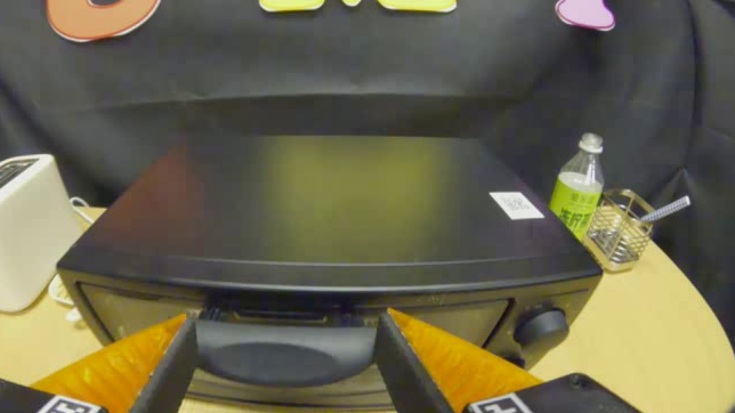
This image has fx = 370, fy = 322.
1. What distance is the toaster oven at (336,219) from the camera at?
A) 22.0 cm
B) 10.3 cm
A
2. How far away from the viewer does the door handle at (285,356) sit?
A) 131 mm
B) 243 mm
A
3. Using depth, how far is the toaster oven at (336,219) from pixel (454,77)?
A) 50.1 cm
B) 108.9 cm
A
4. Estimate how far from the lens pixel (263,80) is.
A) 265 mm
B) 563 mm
B
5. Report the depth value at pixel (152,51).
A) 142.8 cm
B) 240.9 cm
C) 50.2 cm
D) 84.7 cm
C
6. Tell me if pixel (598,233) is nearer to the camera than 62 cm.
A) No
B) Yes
B
